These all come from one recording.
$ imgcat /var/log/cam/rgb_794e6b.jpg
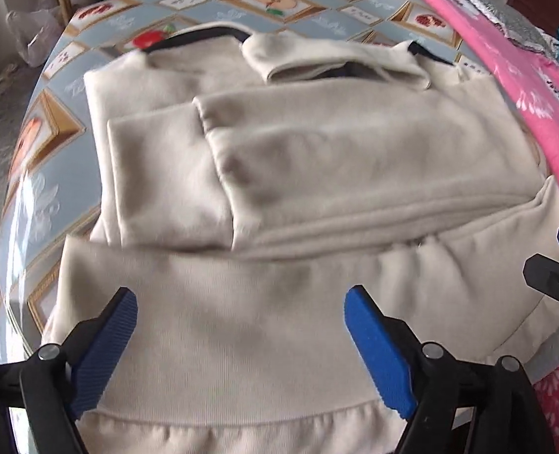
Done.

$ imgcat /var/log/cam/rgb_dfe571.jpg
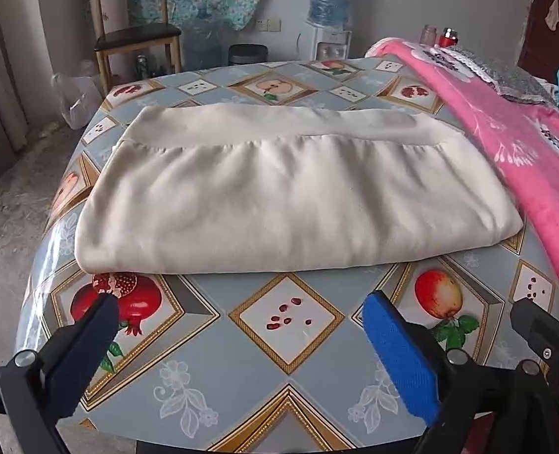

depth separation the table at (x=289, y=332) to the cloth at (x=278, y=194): 2.3 inches
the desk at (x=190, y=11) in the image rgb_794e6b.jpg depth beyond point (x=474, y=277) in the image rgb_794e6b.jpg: 5.8 inches
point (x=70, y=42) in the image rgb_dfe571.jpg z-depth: 45.7 inches
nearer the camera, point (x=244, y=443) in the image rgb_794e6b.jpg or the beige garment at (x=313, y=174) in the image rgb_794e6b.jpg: point (x=244, y=443) in the image rgb_794e6b.jpg
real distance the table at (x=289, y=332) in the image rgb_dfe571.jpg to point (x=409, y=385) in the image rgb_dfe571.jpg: 6.1 inches
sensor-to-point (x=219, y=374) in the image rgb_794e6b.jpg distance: 5.2 inches
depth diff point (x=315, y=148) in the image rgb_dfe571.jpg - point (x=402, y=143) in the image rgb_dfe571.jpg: -2.3 inches
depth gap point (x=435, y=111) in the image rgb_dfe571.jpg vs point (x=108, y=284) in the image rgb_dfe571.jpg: 10.0 inches
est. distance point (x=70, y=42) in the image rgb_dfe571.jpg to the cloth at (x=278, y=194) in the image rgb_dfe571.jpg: 68.6 inches
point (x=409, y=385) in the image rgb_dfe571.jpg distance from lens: 3.0 inches
